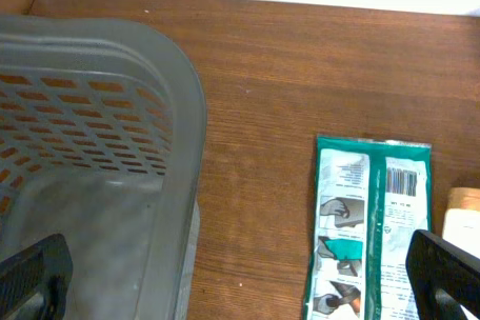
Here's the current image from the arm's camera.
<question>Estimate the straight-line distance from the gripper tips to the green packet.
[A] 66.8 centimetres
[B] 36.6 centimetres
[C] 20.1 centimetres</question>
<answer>B</answer>
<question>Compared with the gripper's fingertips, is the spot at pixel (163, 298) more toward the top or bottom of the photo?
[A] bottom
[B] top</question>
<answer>A</answer>
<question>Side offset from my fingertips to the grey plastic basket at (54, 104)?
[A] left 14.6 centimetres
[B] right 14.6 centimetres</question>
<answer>A</answer>
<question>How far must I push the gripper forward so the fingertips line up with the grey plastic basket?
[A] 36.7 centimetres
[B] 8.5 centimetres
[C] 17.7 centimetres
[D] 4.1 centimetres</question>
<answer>C</answer>
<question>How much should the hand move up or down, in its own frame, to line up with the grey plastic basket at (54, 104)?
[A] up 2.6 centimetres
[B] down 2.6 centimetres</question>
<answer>B</answer>
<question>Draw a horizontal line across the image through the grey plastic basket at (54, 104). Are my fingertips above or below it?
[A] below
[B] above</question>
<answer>A</answer>
